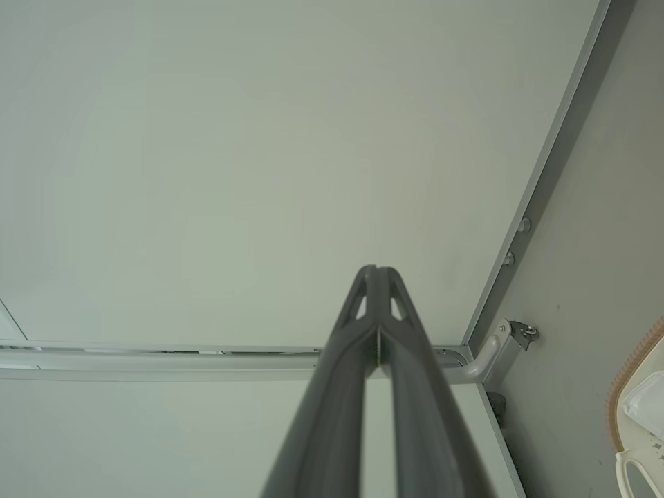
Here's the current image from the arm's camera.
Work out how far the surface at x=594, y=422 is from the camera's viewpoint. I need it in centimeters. The depth is 49.8 cm.
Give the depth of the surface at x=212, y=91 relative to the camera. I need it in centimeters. That's 54.4 cm.
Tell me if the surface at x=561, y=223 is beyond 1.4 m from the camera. No
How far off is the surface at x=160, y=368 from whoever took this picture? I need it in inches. The camera is 30.5 in from the surface at x=160, y=368.
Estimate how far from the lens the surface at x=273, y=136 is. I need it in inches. About 22.8 in from the camera.
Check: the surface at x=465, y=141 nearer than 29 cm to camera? No
